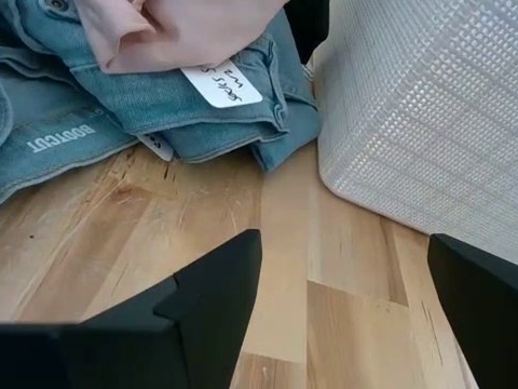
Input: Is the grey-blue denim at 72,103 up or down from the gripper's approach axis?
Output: up
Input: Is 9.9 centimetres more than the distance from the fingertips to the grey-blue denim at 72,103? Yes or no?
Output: no
